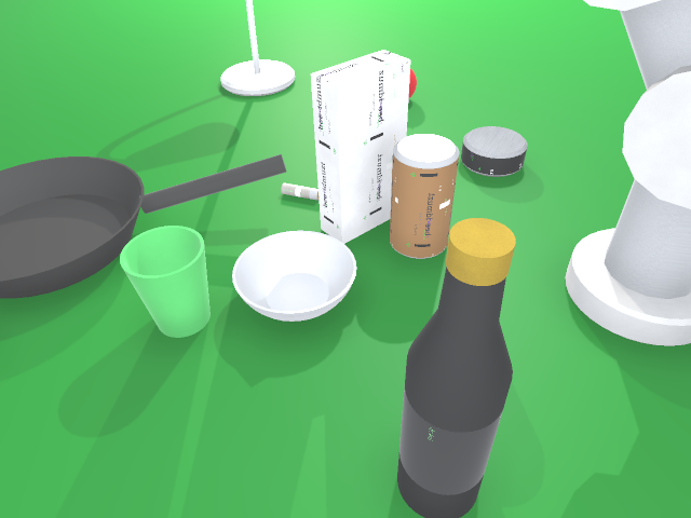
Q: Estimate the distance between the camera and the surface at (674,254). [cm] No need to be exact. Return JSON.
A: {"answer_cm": 45}
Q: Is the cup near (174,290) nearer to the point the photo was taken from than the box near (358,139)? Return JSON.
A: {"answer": true}
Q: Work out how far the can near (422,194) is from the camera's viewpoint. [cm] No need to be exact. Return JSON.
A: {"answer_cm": 53}
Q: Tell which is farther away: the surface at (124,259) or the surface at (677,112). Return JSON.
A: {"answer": "surface at (124,259)"}
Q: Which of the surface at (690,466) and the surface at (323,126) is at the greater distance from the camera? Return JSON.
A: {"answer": "surface at (323,126)"}
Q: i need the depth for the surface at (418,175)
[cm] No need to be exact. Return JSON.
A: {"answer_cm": 52}
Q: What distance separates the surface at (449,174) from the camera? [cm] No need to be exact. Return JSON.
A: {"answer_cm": 52}
